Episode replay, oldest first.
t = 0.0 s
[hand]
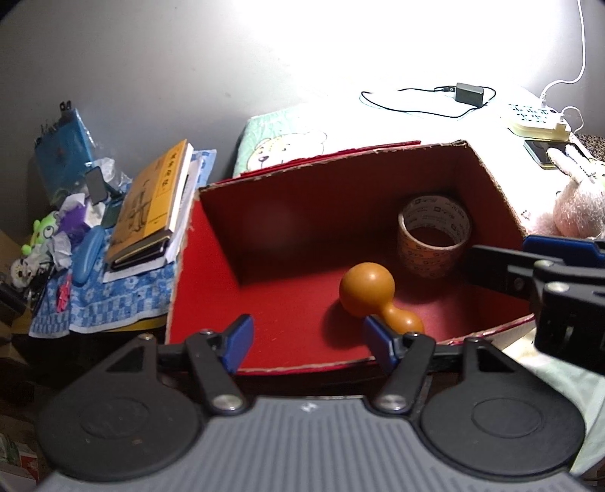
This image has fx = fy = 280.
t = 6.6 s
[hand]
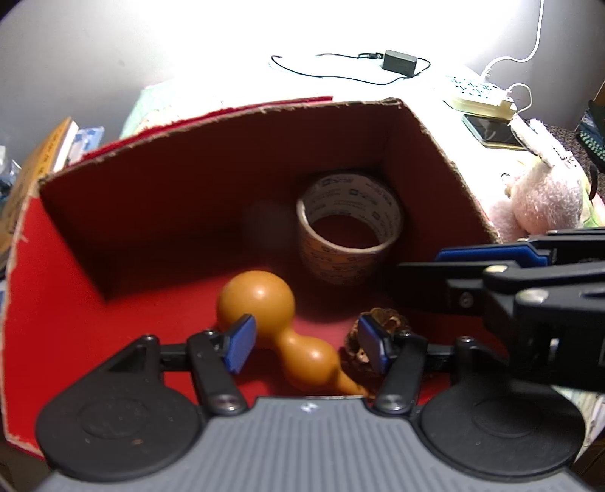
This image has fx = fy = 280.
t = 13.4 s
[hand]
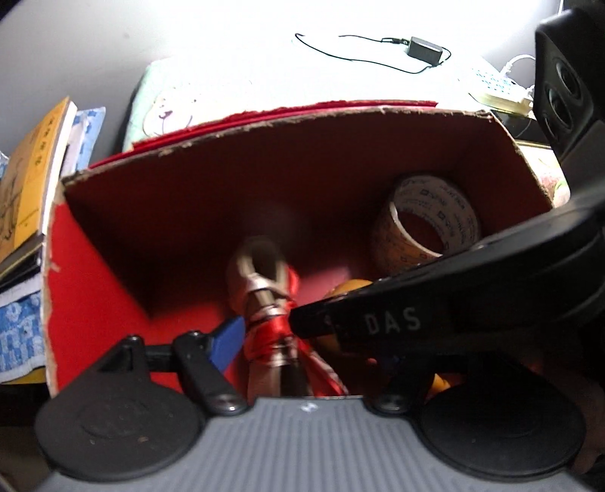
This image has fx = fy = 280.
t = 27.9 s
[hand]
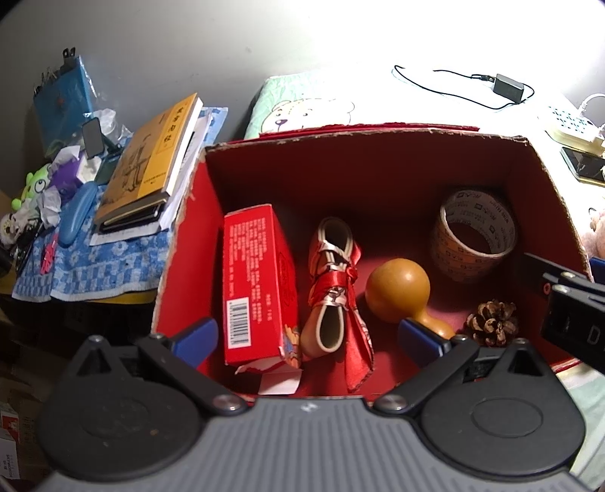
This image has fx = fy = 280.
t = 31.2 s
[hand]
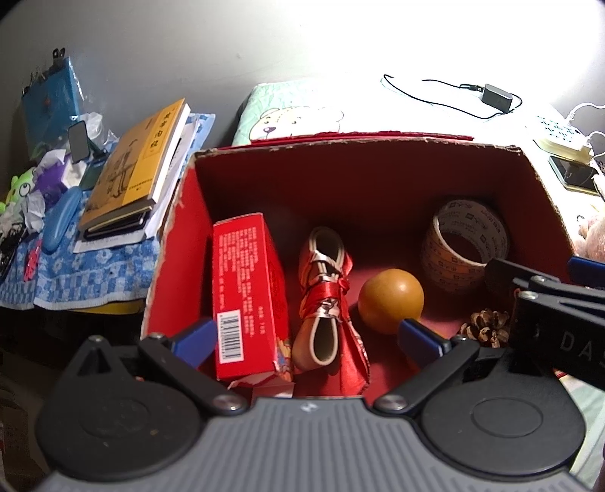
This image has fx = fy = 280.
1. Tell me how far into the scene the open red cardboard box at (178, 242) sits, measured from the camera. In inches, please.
around 7.1 in
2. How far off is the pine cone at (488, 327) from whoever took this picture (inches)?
around 8.0 in
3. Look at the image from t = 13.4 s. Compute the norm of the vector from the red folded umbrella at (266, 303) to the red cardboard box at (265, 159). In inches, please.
around 3.4 in
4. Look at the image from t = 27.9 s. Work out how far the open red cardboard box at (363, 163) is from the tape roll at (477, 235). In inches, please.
around 6.4 in
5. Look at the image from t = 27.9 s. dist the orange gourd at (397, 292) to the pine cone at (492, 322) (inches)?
around 3.6 in
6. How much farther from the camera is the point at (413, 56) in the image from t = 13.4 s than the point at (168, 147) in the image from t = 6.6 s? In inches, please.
10.4 in
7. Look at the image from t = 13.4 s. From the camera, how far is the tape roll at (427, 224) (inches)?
around 10.5 in
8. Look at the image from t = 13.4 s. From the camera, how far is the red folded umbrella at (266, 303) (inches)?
around 6.8 in
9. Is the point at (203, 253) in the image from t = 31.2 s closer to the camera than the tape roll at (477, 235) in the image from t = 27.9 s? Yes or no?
yes
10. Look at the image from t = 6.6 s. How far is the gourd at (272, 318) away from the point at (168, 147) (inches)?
around 5.2 in
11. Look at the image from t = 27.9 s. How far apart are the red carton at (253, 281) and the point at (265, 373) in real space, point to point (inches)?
around 3.4 in
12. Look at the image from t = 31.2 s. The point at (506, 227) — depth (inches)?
around 9.0 in
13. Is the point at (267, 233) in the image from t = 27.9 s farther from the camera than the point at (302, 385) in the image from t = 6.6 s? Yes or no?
yes
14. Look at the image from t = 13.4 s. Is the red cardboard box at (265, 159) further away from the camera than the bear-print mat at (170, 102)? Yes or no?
no
